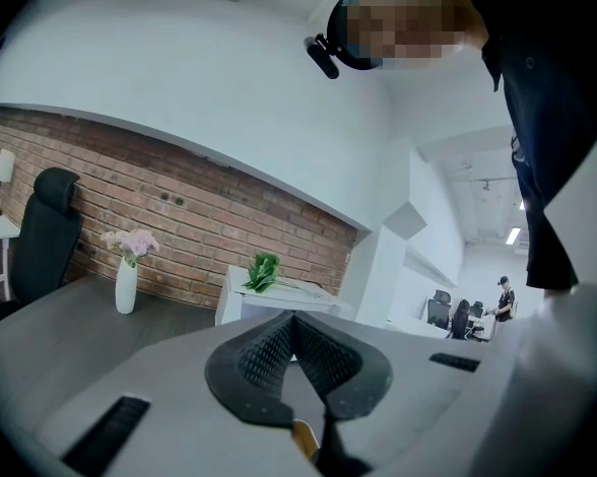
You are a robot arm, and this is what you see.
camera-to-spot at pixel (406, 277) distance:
158.8 cm
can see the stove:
No
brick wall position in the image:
(171, 203)
